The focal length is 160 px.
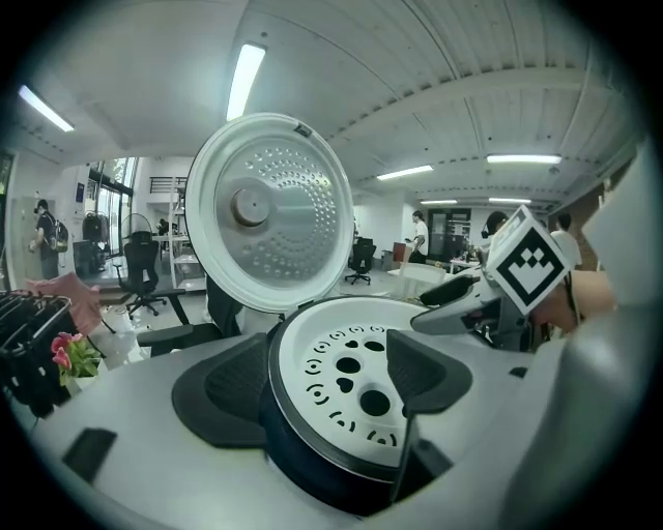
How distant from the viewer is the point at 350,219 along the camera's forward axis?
30.0 cm

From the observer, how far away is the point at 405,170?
2695 millimetres

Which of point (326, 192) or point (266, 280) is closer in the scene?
point (266, 280)

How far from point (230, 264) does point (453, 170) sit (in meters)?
4.59

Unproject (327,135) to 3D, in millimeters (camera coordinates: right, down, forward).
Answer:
(-25, -2204, 2331)

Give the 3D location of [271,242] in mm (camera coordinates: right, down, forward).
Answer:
(-71, -21, 186)

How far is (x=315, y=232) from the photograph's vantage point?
0.803 feet

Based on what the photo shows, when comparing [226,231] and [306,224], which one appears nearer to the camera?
[226,231]

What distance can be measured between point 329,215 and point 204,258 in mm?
203

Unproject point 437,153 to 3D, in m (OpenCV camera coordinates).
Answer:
(2.154, -2.110, 2.380)

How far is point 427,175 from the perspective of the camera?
3.41m

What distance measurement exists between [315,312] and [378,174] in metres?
4.62

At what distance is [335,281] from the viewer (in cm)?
26.7

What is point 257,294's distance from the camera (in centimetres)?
16.4

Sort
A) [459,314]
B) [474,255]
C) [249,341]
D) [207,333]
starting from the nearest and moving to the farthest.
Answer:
[249,341], [459,314], [207,333], [474,255]

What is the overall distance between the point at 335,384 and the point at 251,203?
20.2cm

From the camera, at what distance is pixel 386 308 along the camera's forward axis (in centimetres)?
23.1

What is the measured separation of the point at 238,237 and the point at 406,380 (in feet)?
0.60

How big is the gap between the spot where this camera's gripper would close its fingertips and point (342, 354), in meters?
0.08

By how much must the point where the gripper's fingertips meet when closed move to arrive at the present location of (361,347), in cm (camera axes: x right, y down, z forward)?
(3.1, 5.6, 6.8)

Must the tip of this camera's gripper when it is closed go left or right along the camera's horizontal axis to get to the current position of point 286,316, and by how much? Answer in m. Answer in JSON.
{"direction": "left", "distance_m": 0.063}

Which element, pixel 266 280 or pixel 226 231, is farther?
pixel 266 280

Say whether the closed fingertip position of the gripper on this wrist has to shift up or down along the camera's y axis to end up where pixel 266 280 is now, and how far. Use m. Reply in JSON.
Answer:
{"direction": "up", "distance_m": 0.028}

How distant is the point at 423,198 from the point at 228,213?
227.40 inches

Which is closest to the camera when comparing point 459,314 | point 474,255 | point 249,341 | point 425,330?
point 249,341

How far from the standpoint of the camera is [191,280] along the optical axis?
2.39m

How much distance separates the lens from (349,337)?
0.626 ft
